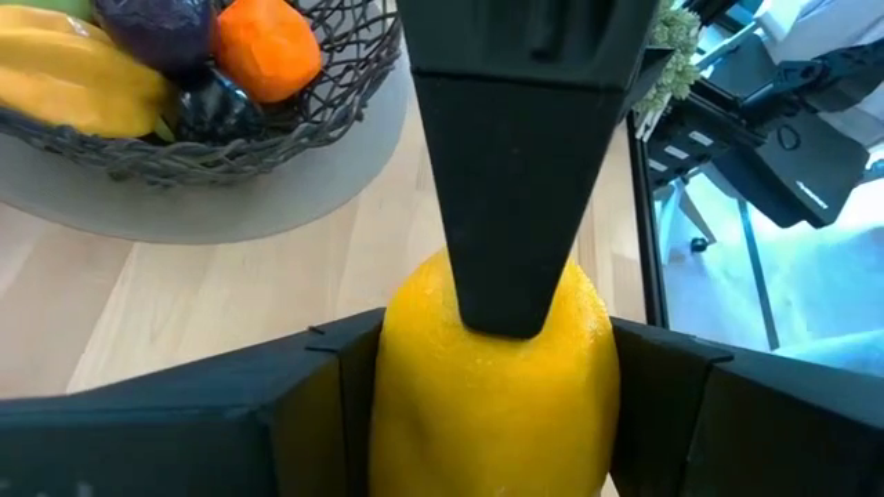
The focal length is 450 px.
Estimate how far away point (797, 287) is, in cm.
218.4
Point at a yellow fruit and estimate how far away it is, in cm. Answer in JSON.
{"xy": [495, 413], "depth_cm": 7.3}
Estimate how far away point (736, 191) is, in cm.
133.6
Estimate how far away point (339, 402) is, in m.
0.063
